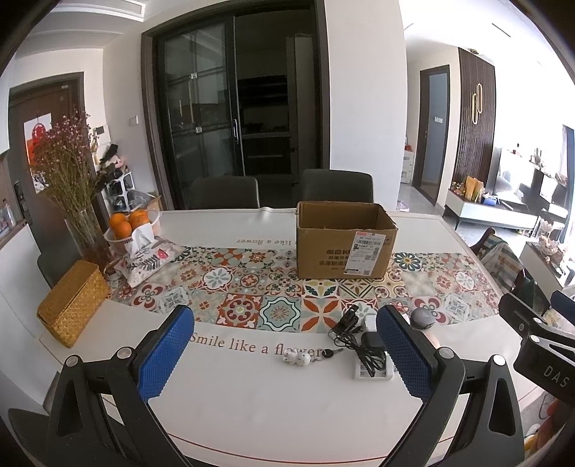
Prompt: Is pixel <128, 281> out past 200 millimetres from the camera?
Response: yes

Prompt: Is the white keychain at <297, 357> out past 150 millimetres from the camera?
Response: yes

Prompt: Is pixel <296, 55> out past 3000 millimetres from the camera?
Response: no

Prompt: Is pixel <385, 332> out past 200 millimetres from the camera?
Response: no

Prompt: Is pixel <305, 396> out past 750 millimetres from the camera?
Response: no

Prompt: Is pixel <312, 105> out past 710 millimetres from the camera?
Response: yes

